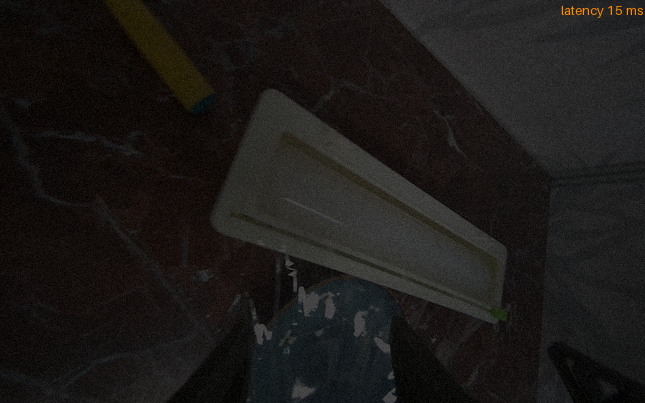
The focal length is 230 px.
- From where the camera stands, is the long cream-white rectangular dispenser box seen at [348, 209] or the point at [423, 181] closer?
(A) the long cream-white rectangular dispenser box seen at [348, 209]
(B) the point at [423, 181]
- A
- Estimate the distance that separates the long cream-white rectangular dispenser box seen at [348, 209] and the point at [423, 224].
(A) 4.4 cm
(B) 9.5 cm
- B
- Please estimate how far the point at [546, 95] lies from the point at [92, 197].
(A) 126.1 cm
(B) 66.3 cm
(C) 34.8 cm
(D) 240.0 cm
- B
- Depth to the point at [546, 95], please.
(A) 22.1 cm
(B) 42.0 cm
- B
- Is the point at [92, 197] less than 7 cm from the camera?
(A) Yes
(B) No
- B
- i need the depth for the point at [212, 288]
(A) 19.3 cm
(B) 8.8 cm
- A
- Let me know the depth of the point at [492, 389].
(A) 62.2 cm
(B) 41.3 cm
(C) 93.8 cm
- B
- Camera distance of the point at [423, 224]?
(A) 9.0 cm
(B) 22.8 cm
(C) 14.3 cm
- B
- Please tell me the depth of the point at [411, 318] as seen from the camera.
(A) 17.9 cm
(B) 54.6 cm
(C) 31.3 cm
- C
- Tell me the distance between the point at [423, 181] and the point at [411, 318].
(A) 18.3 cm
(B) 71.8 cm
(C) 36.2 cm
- A
